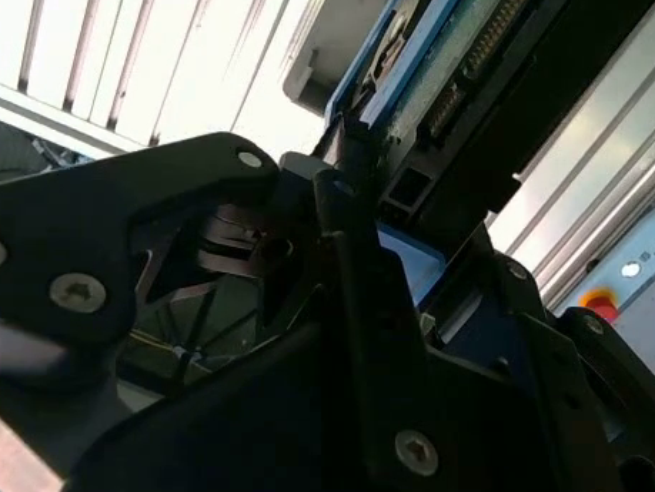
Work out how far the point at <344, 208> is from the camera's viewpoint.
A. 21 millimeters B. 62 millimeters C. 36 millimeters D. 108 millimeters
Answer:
D
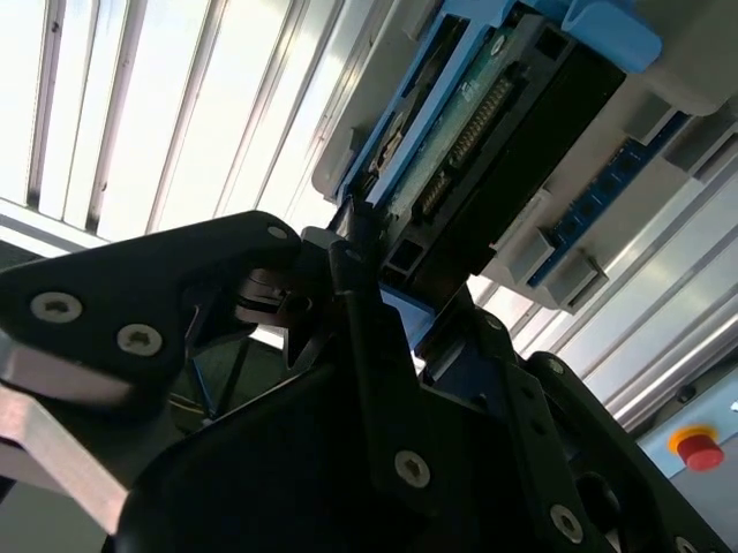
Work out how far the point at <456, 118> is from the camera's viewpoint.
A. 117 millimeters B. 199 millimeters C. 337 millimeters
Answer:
A
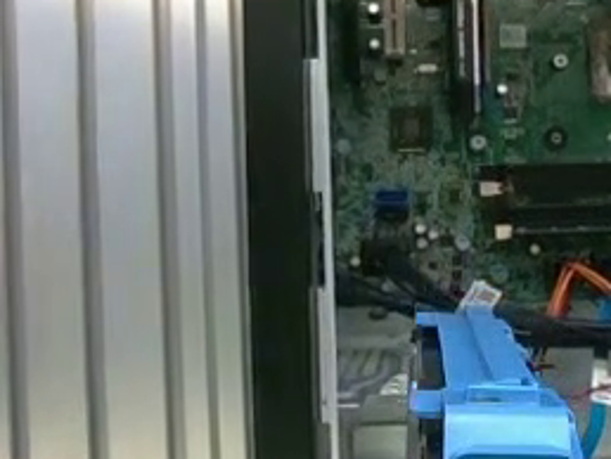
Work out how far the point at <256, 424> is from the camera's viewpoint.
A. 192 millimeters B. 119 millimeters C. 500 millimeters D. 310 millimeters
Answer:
D
